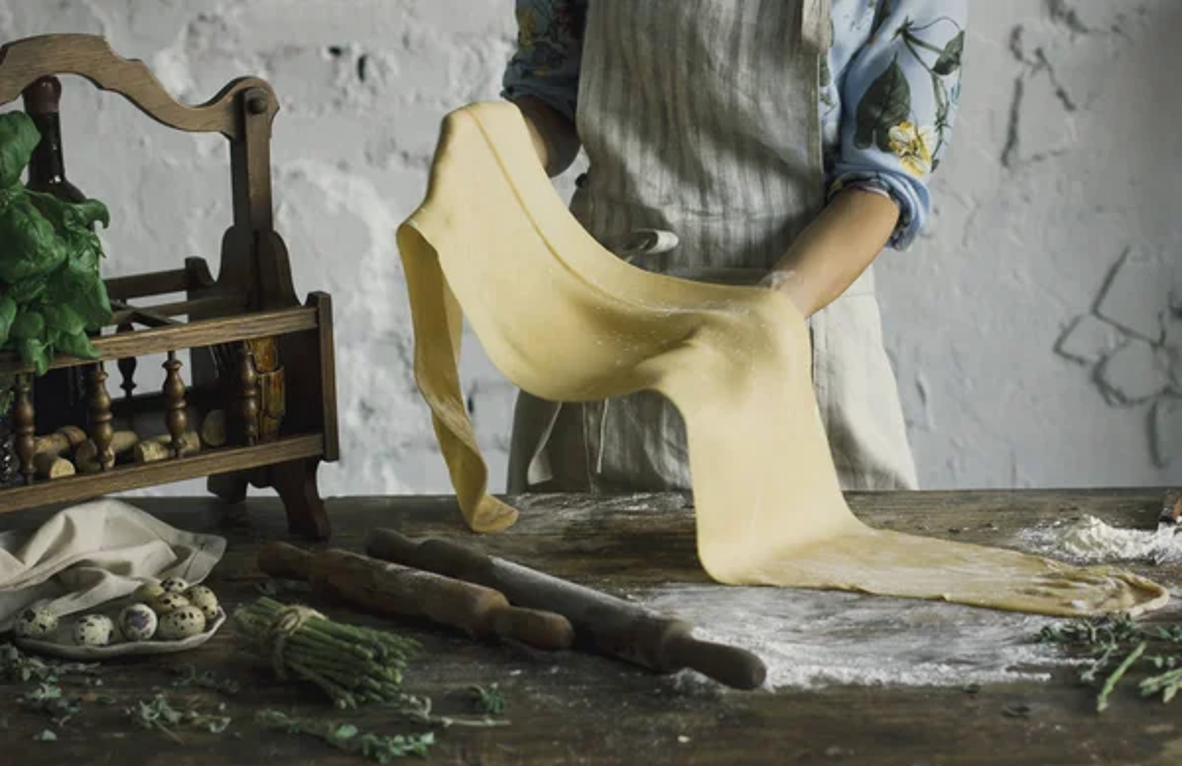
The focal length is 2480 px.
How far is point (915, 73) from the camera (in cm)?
275.7
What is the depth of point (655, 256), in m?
2.896
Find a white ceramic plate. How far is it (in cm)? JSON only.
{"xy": [115, 648], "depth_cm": 220.7}
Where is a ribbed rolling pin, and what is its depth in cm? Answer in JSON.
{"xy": [582, 609], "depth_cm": 222.9}
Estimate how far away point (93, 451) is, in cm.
240.2
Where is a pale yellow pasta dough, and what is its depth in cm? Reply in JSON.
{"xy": [688, 363], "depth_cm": 244.9}
